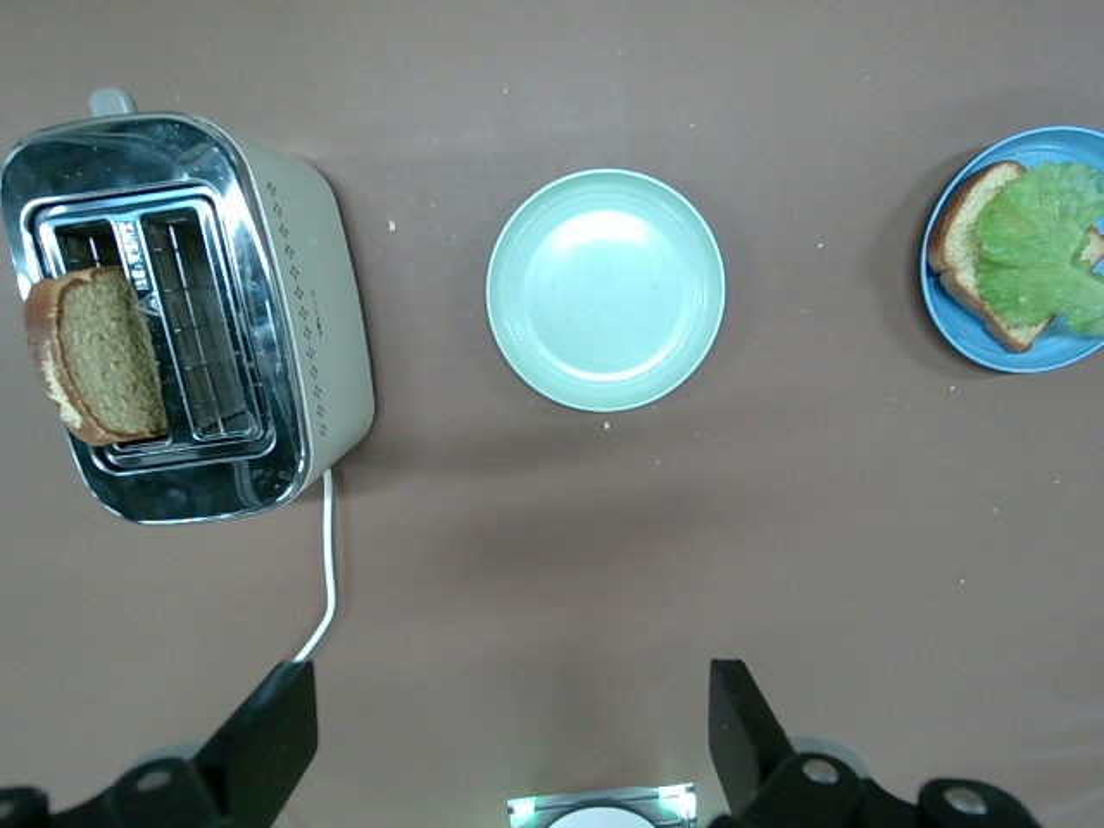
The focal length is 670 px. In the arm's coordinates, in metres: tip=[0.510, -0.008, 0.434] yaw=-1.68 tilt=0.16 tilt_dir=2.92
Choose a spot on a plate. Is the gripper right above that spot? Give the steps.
Plate: pixel (608, 268)
Going straight down, the gripper lands at: (554, 370)
Offset right in the picture: about 0.047 m
Offset up in the picture: about 0.086 m
Picture right, in the arm's axes = (cos(yaw), sin(yaw)) = (cos(-1.68), sin(-1.68)) = (-0.109, -0.994)
Picture up, in the arm's axes = (-sin(yaw), cos(yaw)) = (0.994, -0.109)
Move = offset right * picture right + offset up * picture up = 0.047 * (-0.109, -0.994) + 0.086 * (0.994, -0.109) = (0.080, -0.056) m
Goal = tip + move = (0.510, -0.008) + (0.080, -0.056) = (0.590, -0.064) m
Distance to move = sqrt(0.080^2 + (-0.056)^2) = 0.098 m
Lined up (within 0.02 m)? 0.098 >= 0.02, so no
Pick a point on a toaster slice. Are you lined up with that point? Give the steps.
Toaster slice: pixel (90, 340)
Going straight down, the gripper lands at: (554, 370)
Offset right in the picture: about -0.264 m
Offset up in the picture: about 0.057 m
Picture right, in the arm's axes = (cos(yaw), sin(yaw)) = (cos(-1.68), sin(-1.68)) = (-0.109, -0.994)
Picture up, in the arm's axes = (-sin(yaw), cos(yaw)) = (0.994, -0.109)
Move = offset right * picture right + offset up * picture up = -0.264 * (-0.109, -0.994) + 0.057 * (0.994, -0.109) = (0.085, 0.256) m
Goal = tip + move = (0.510, -0.008) + (0.085, 0.256) = (0.595, 0.248) m
Distance to move = sqrt(0.085^2 + 0.256^2) = 0.270 m
Lined up (within 0.02 m)? 0.270 >= 0.02, so no
